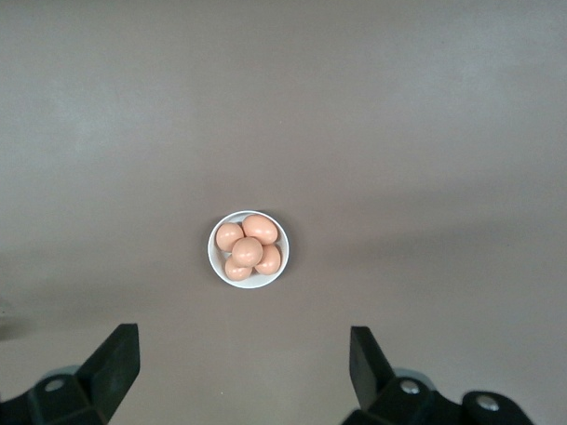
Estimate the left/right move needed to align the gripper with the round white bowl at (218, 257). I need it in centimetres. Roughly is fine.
That's 7 cm to the left.

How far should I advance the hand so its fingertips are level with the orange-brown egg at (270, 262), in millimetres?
That'd be 346 mm.

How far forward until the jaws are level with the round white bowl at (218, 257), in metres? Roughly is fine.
The round white bowl at (218, 257) is 0.37 m ahead.

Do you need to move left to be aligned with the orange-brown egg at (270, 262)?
No.

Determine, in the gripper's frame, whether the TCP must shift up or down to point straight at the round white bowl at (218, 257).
To aim directly at the round white bowl at (218, 257), the end effector must shift, in its own frame, down.

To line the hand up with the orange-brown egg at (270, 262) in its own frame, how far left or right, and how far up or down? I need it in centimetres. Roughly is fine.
Aligning the claw with the orange-brown egg at (270, 262) in the end effector's frame takes 1 cm to the right and 7 cm down.

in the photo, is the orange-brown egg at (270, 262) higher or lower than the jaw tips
The orange-brown egg at (270, 262) is higher in the photo.

